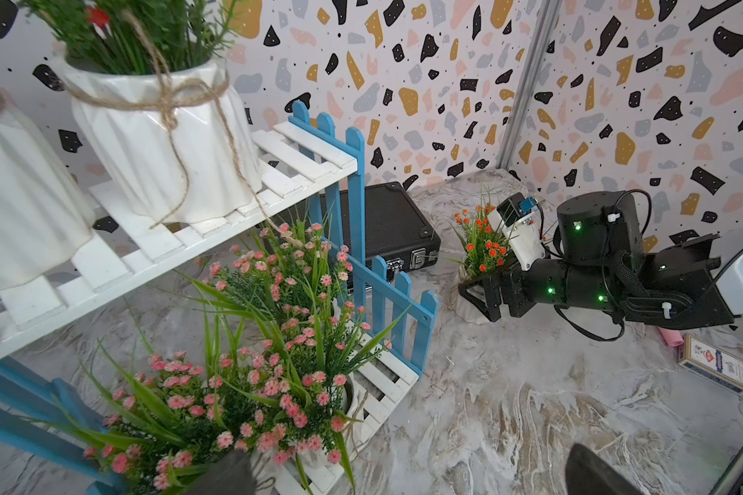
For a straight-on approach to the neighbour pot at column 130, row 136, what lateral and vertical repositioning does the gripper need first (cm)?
15.2 cm to the left; 8.0 cm up
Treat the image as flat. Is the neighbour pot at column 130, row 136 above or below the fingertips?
above
